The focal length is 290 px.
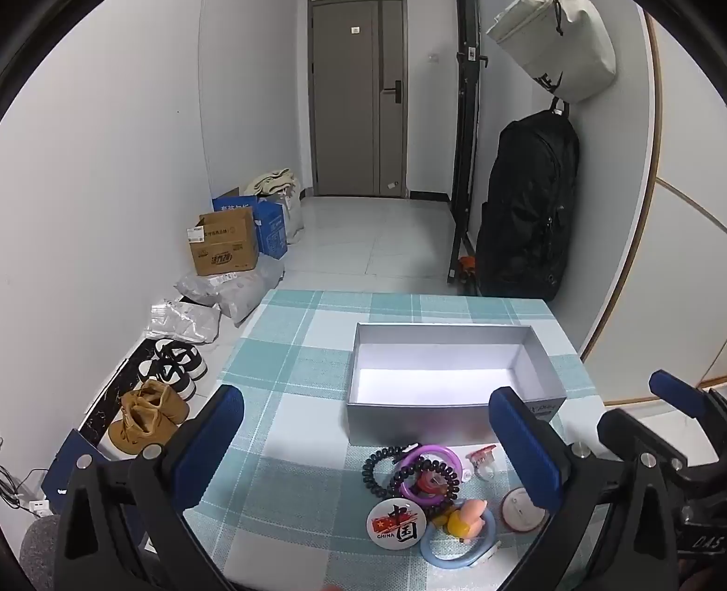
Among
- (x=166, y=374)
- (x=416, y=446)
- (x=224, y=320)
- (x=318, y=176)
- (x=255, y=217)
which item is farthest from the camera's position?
(x=318, y=176)

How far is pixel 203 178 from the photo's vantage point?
3.621 feet

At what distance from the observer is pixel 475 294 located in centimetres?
110.0

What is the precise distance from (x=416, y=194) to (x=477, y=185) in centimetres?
121.2

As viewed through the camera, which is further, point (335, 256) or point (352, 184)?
point (352, 184)

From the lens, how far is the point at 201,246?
39.68 inches

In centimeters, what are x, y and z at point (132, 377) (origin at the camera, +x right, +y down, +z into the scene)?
(-76.5, 25.9, 69.5)

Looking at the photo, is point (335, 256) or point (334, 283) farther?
point (335, 256)

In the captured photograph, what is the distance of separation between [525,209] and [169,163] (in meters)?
1.195

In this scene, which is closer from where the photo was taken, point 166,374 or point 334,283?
point 166,374

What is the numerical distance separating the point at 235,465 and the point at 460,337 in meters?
0.245

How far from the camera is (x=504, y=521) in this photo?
0.151m

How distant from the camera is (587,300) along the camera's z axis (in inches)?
16.93

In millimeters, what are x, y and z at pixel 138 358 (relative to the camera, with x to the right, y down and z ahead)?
(-783, 208, 757)

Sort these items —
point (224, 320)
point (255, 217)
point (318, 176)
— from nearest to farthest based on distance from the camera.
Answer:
point (224, 320) < point (255, 217) < point (318, 176)

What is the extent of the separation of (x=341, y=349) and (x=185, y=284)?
39.15 inches

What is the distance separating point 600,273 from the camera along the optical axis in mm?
388

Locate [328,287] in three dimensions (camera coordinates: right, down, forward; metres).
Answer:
(-0.153, -0.036, 1.242)

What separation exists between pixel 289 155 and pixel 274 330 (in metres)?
2.149

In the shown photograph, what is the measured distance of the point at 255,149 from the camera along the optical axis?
60.78 inches

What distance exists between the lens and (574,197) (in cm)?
46.0

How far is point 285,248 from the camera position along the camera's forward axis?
4.965ft

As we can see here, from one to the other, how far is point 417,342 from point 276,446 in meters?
0.168
